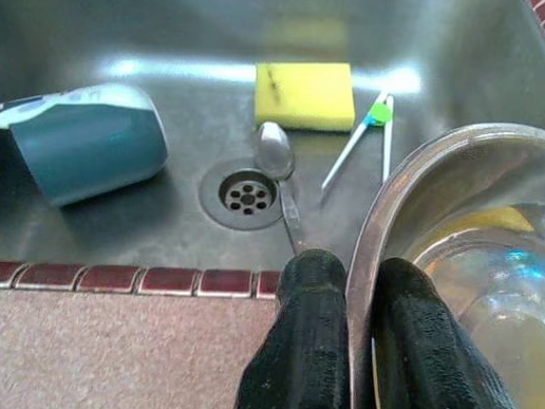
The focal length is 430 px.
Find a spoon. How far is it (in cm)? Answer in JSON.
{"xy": [278, 166], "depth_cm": 37.4}
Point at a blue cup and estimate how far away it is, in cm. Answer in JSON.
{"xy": [81, 137], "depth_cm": 29.1}
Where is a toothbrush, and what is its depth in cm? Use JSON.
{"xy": [355, 145], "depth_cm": 40.4}
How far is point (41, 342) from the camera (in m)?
0.135
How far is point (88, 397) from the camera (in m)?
0.128
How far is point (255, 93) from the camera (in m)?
0.416
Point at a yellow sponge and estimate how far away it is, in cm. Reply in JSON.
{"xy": [303, 93], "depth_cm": 39.8}
